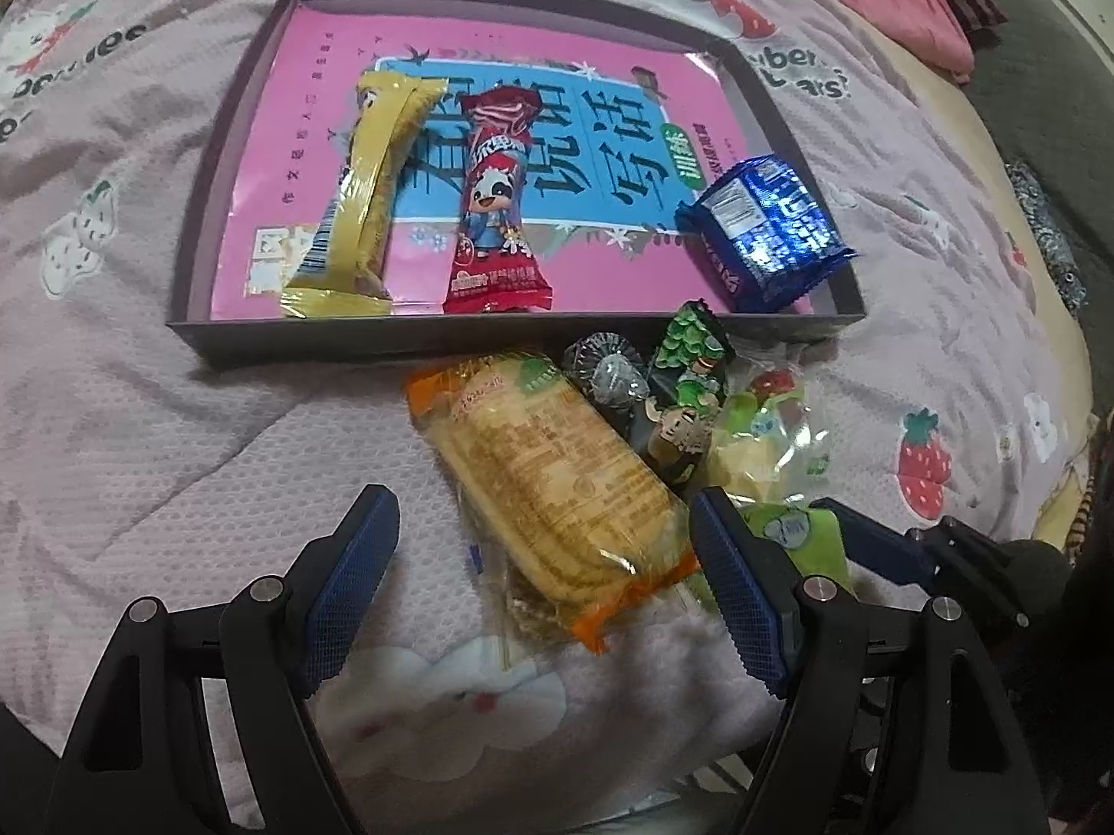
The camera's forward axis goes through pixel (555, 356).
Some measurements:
**Question:** Assuming the axes x forward, y left, z up, what is the location of the orange-ended cracker pack in cm relative to the camera?
**Answer:** (12.4, -0.1, -3.2)

**Question:** Measured from the camera, what are the coordinates of the yellow bar along x forward, y left, z up? Please use cm.
**Answer:** (14.5, 6.1, 5.8)

**Question:** in camera coordinates (x forward, y left, z up), what is the position of the silver foil sweet? use cm.
**Answer:** (14.9, -1.9, 0.0)

